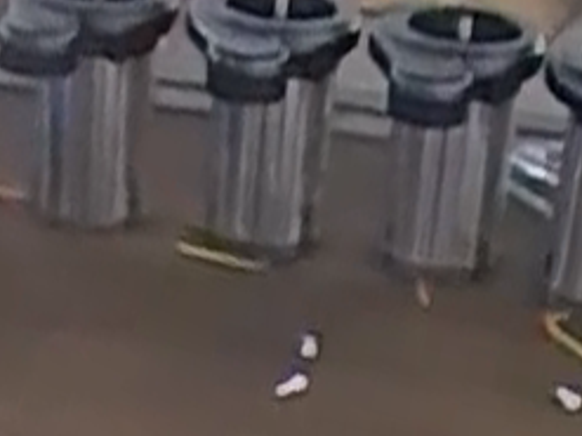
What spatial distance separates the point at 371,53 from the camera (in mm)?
1308

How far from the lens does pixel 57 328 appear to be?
116.7 cm

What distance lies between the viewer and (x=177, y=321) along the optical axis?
3.945 feet

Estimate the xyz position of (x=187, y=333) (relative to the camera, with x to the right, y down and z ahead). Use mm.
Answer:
(-74, 82, 1203)

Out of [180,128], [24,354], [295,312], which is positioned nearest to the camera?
[24,354]

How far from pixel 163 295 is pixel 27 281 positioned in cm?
9.9

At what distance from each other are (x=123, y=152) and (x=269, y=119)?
12.4cm

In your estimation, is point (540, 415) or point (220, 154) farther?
point (220, 154)

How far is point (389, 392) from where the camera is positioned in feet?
3.794

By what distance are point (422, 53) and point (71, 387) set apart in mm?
349

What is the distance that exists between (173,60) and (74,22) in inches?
5.01

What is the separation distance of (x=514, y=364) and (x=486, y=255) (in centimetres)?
21.1

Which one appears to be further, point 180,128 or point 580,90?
point 180,128

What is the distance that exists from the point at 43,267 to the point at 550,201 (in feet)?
1.534

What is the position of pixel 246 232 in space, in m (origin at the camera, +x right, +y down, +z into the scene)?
(-0.035, 0.011, 1.328)

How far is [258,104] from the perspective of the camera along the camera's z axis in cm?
125.9

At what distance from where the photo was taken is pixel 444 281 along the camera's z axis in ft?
4.266

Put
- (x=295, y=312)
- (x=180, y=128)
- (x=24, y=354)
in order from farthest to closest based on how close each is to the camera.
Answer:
(x=180, y=128) → (x=295, y=312) → (x=24, y=354)

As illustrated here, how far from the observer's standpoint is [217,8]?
1289mm

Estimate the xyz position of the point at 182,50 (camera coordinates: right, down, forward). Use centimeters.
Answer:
(-8.6, -13.2, 135.1)

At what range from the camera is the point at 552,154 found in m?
1.403

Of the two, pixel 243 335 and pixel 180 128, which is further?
pixel 180 128

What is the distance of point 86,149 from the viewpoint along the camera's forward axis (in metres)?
1.349
